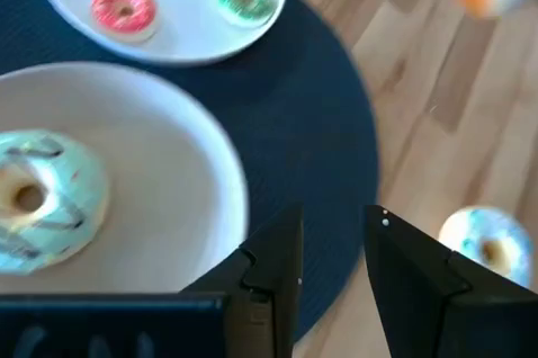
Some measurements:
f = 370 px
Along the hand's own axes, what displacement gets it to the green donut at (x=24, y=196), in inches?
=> Left: 6.9 in, down: 1.5 in and forward: 3.7 in
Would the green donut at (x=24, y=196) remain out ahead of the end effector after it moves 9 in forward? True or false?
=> False
